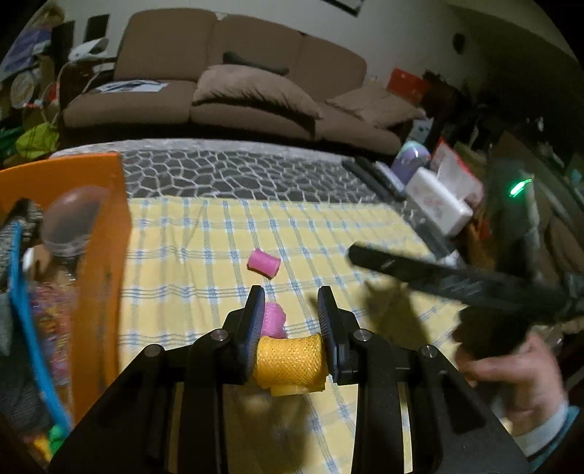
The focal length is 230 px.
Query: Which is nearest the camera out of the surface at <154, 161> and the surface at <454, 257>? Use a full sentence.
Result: Of the surface at <154, 161> and the surface at <454, 257>, the shallower in depth is the surface at <154, 161>.
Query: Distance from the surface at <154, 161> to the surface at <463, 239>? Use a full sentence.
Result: A straight line from the surface at <463, 239> to the surface at <154, 161> would be 694 mm long.
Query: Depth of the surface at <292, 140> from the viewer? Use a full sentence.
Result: The camera is separated from the surface at <292, 140> by 946 mm.
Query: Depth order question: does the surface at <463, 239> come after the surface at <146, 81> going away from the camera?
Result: No.
